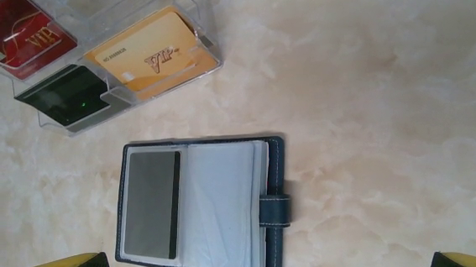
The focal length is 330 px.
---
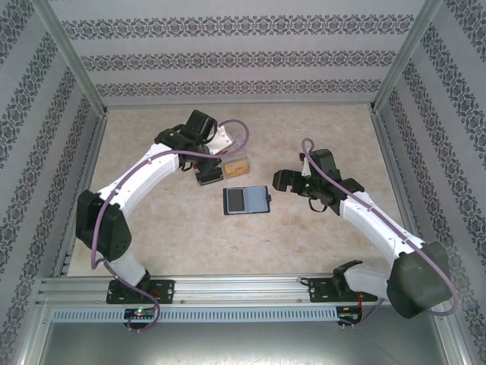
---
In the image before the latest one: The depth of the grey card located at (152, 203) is 27.0 centimeters.
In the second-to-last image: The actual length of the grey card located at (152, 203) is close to 8.4 centimeters.
